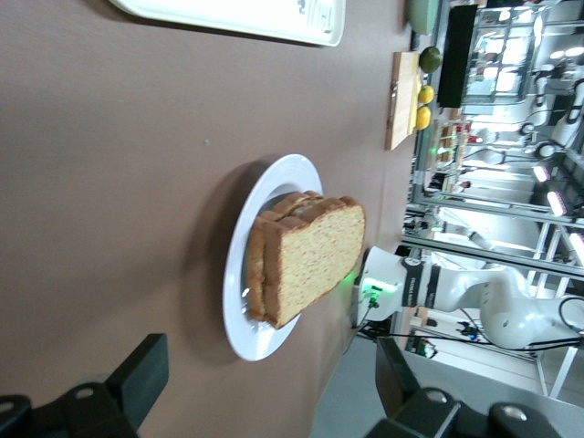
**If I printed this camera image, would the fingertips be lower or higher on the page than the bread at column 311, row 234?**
lower

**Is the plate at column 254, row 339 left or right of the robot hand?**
left

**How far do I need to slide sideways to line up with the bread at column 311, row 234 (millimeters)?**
26 right

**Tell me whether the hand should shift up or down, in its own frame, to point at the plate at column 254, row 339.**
down

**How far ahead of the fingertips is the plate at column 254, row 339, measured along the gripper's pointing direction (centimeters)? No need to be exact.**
19

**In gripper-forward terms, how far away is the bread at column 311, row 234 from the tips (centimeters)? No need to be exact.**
18

